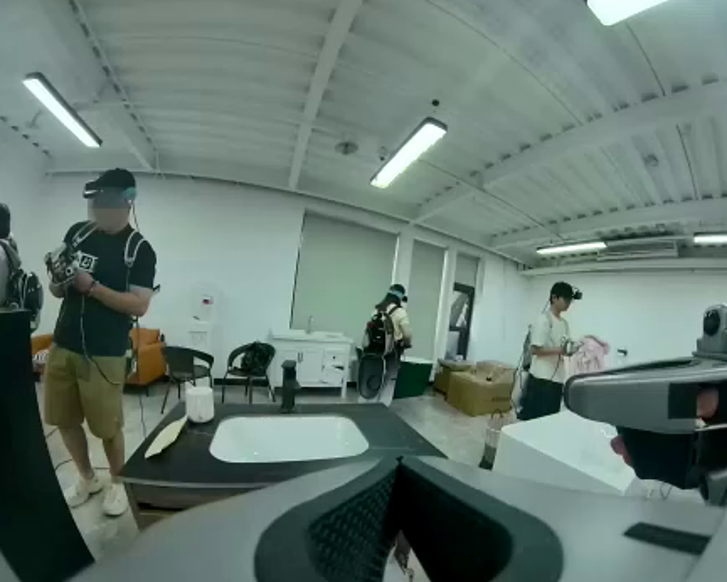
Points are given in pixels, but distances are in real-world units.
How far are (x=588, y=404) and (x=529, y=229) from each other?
458.9cm

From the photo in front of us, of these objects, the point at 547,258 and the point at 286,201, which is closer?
the point at 286,201

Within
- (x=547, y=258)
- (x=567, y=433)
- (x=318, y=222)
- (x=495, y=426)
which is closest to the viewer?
(x=567, y=433)

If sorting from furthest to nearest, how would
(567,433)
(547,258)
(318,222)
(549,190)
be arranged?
(547,258)
(318,222)
(549,190)
(567,433)

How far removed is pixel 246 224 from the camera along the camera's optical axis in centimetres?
325.5

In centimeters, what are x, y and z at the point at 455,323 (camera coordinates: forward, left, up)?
(469.2, -178.4, -61.1)

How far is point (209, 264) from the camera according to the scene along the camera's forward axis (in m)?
3.061

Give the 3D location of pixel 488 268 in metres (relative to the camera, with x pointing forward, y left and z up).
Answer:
(4.772, -2.500, 0.519)

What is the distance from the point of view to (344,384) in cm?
312.5

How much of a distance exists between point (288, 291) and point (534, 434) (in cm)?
318.2

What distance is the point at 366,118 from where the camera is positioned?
7.067ft

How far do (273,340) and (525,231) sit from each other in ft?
13.708

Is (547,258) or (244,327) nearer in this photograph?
(244,327)

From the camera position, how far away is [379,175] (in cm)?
254.7

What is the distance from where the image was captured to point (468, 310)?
4801mm

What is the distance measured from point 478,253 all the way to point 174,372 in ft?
16.656

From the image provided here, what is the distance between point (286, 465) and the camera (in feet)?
1.634

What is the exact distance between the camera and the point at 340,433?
78.4 cm

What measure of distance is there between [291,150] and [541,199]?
3.059 meters

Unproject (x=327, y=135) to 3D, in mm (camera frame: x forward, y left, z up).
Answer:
(2452, 383, 1580)

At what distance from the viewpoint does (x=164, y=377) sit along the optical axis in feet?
8.995

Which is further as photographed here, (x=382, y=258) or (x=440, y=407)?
(x=382, y=258)

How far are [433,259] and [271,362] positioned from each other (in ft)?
10.275
